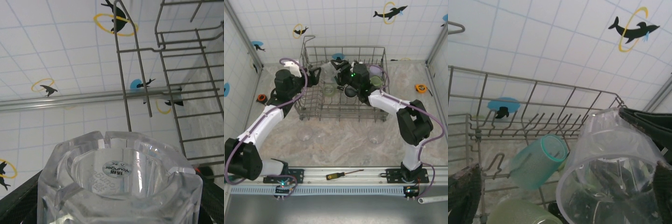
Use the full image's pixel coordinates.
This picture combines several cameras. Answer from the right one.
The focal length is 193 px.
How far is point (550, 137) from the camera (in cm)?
34.3
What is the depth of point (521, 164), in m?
0.340
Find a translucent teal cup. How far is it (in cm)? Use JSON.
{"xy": [539, 160], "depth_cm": 31.9}
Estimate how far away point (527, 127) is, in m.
0.554
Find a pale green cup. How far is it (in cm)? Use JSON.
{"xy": [514, 215], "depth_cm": 24.8}
